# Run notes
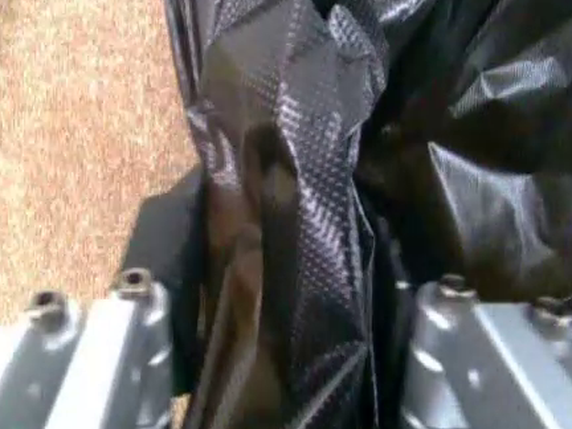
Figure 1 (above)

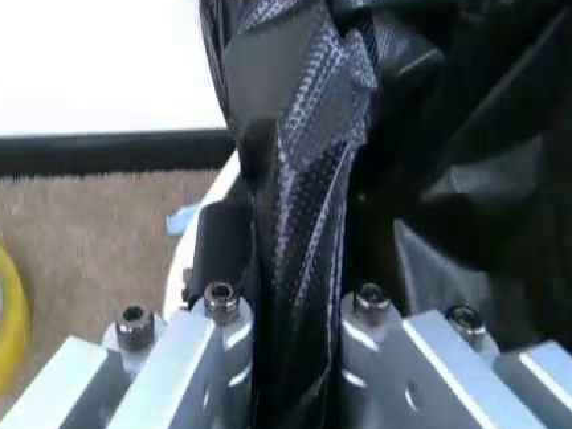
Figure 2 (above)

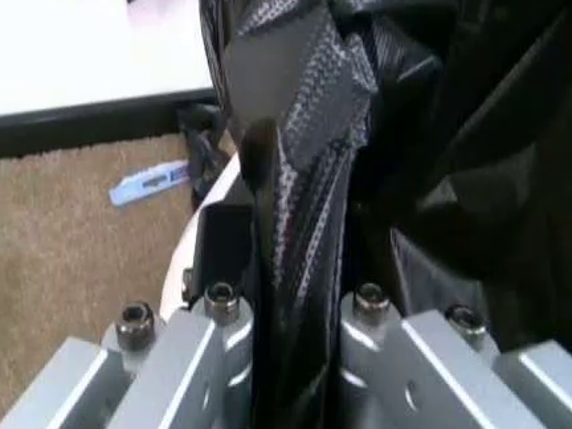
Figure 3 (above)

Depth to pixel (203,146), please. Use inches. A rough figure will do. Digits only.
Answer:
21
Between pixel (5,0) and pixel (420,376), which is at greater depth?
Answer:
pixel (5,0)
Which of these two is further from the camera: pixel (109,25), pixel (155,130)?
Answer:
pixel (155,130)
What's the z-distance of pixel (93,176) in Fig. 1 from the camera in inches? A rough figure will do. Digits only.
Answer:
12
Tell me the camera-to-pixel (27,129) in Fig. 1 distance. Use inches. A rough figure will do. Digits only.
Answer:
12
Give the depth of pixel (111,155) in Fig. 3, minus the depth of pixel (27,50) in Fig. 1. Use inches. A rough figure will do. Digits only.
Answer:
8
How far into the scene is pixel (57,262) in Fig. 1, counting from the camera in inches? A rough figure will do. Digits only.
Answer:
12
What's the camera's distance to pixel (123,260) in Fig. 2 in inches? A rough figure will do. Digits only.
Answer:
18
